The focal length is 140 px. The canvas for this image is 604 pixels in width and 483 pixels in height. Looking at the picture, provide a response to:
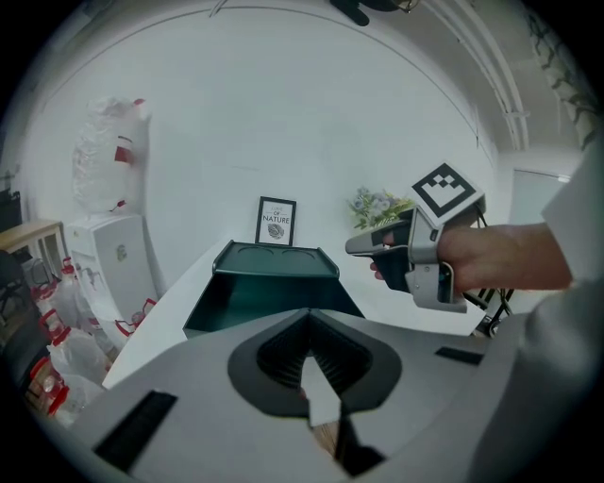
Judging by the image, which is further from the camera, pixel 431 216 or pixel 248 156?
pixel 248 156

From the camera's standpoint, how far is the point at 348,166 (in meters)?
0.599

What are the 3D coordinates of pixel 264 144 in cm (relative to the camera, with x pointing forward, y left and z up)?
(50.1, 16.2, 38.9)

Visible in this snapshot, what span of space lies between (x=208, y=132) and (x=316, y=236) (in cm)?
65.9

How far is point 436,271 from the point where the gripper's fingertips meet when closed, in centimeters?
13.1

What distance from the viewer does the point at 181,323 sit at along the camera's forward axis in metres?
0.166

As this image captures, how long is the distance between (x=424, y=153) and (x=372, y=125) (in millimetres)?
427

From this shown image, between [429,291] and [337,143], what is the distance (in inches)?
25.82

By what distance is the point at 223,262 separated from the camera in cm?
25.0

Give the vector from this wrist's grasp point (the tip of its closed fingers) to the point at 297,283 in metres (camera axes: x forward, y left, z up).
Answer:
(0.164, 0.022, -0.031)

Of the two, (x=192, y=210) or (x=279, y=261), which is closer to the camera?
(x=279, y=261)

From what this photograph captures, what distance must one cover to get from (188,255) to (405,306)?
33.82 inches

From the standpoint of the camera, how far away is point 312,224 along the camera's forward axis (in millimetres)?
647

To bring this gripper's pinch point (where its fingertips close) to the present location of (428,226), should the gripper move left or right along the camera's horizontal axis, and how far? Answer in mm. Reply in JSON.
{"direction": "right", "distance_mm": 117}

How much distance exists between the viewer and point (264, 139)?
493 mm

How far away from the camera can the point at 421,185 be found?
5.05 inches

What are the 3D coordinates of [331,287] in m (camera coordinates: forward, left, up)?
(0.287, -0.056, -0.098)

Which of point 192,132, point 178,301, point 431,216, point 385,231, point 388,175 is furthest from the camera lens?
point 388,175

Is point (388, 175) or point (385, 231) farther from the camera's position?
point (388, 175)

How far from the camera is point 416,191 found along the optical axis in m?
0.132

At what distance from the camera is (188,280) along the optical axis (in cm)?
26.6

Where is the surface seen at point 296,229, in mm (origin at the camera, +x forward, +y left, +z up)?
(636, 36, 50)

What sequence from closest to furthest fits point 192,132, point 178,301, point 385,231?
point 385,231, point 178,301, point 192,132

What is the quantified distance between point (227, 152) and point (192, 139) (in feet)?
0.572

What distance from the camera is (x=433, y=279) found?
117 millimetres

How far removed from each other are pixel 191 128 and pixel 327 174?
63.0 cm

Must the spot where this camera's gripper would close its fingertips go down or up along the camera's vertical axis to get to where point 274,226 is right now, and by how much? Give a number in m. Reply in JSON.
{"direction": "up", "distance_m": 0.109}
